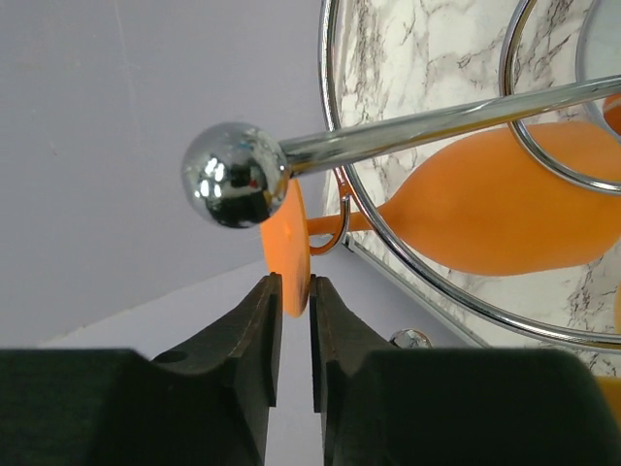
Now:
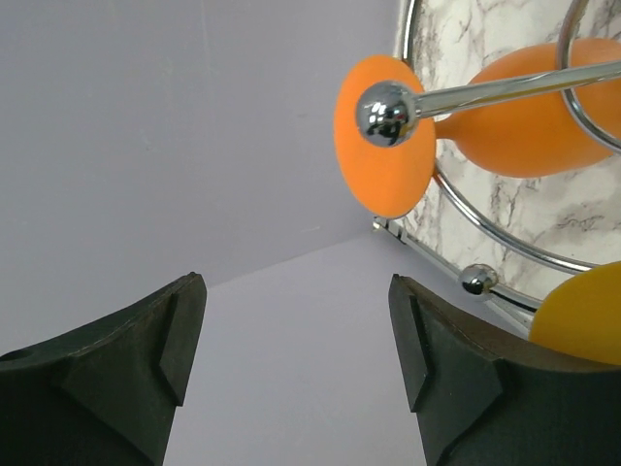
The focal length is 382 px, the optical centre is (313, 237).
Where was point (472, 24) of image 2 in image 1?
[415, 27]
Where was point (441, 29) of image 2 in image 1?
[385, 30]
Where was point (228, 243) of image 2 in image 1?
[159, 256]
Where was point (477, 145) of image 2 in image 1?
moved
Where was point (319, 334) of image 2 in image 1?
hidden
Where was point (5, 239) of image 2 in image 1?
out of view
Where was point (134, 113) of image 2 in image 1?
[33, 112]
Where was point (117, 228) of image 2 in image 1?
[21, 246]
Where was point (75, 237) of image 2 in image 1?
out of view
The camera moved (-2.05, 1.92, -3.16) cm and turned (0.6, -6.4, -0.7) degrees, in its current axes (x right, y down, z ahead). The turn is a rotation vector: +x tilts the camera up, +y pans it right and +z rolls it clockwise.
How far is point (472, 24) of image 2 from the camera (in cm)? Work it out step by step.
In image 1: (415, 27)
Lens distortion: small
With the camera's turn undone = (415, 27) rotated by (-0.6, 6.4, 0.7) degrees = (464, 26)
Shift in x = 464 - 472 = -8 px, too small to triangulate
Estimated depth: about 38.0 cm
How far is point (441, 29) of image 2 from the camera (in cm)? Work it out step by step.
In image 1: (385, 30)
Lens distortion: small
With the camera's turn undone = (385, 30) rotated by (-0.6, 6.4, 0.7) degrees = (432, 31)
Shift in x = 432 - 441 = -9 px, too small to triangulate
Estimated depth: about 41.2 cm
